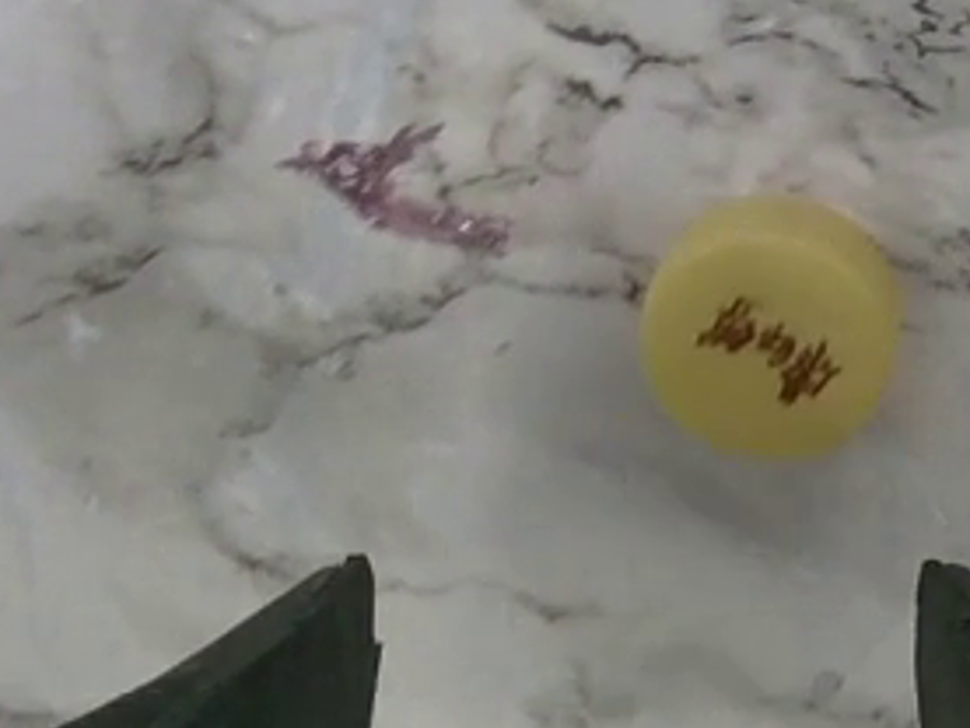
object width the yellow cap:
0.029 m
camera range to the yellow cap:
0.156 m
